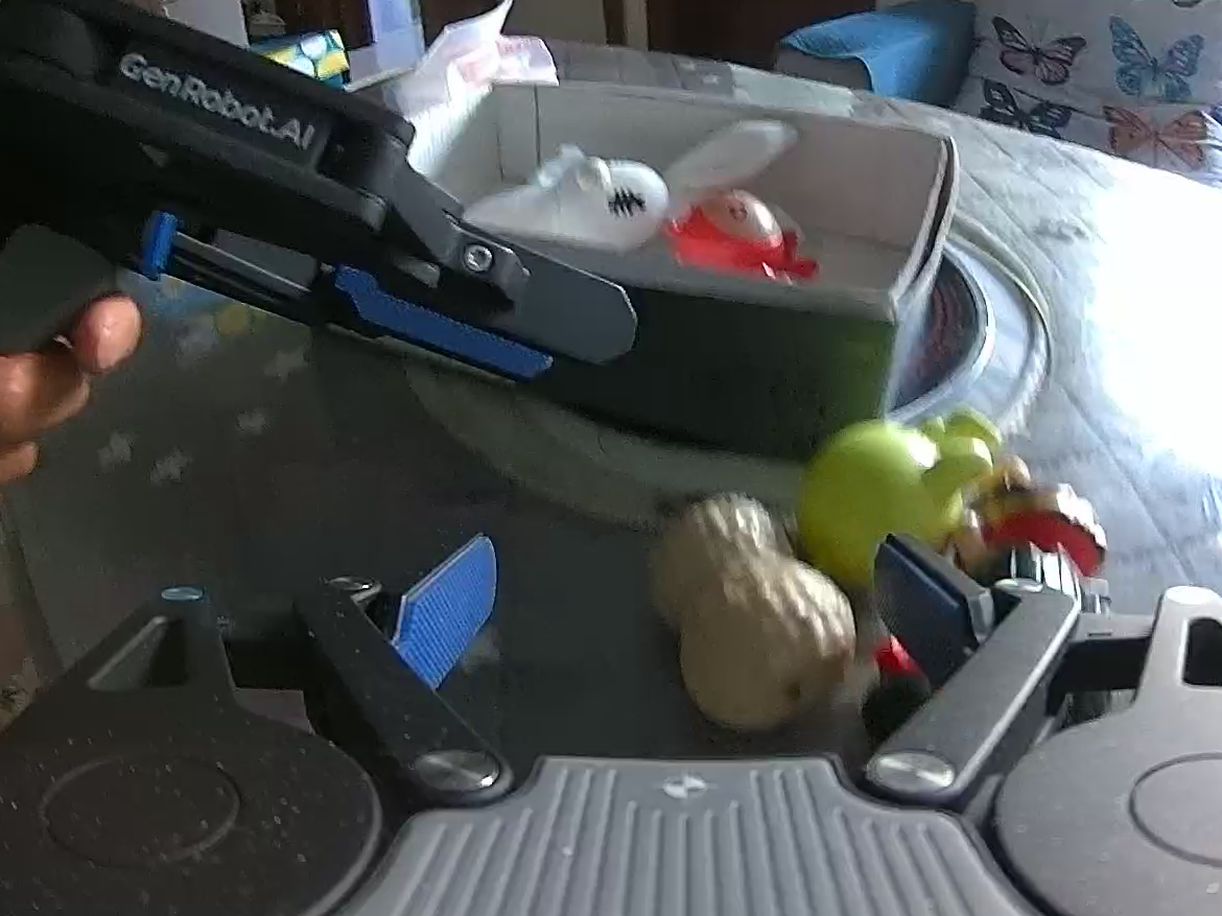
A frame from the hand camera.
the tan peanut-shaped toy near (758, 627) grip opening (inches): 1.6
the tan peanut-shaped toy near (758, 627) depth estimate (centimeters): 17.5
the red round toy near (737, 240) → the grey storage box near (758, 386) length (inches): 3.6
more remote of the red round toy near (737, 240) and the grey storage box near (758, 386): red round toy
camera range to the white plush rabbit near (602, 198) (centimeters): 36.6
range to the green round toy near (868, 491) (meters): 0.205
